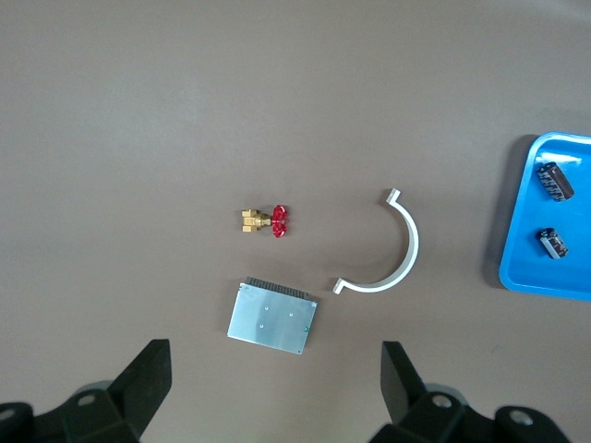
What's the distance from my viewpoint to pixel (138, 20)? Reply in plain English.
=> Close to 21.4 inches.
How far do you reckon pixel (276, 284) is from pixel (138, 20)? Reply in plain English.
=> 18.5 inches or so.
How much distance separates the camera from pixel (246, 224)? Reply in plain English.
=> 22.8 inches, roughly.
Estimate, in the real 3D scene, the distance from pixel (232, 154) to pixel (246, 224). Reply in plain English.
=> About 4.6 inches apart.
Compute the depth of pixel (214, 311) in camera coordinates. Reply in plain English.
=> About 24.7 inches.
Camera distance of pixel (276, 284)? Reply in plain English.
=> Estimated at 24.3 inches.
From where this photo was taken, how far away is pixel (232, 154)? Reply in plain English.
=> Estimated at 22.8 inches.
